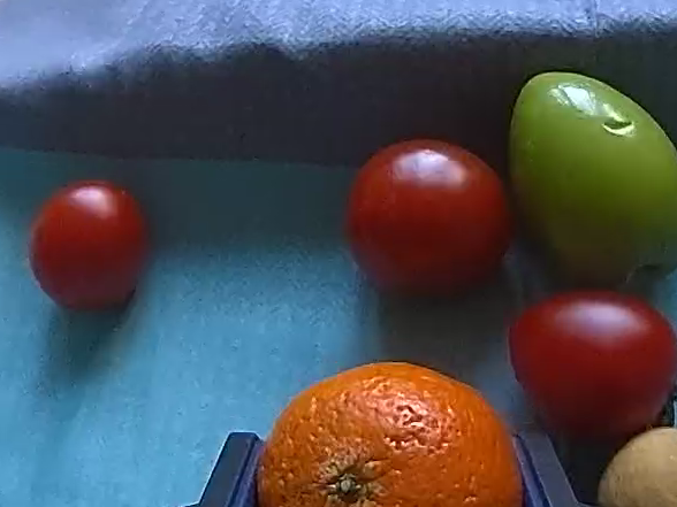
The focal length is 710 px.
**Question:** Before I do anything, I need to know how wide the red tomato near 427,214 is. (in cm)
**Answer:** About 3.1 cm

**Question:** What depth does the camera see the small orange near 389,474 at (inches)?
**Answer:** About 3.8 in

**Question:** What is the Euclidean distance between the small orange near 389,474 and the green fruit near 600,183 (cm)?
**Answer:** About 6.3 cm

